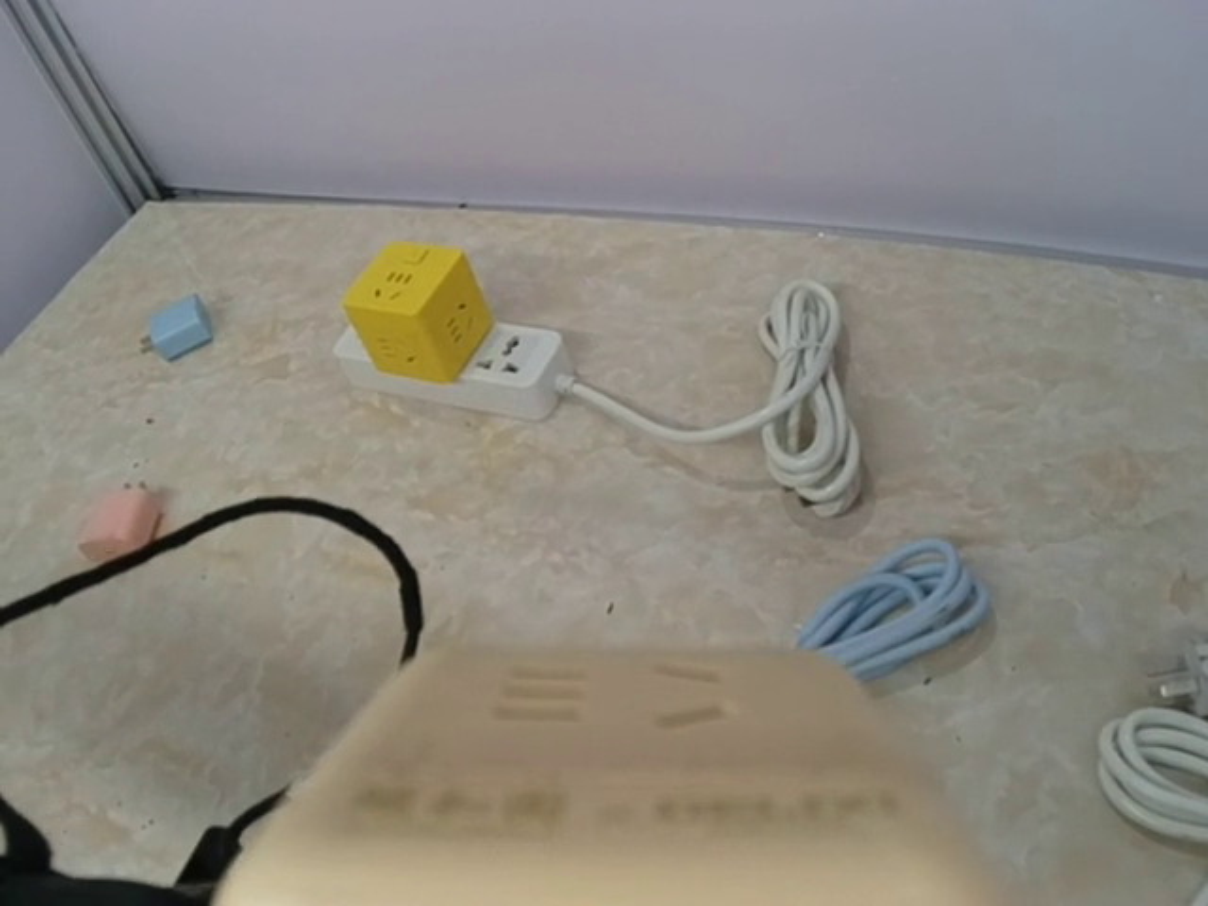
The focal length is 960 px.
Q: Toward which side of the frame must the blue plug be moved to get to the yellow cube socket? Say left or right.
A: Right.
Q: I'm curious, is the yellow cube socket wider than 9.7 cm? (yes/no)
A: No.
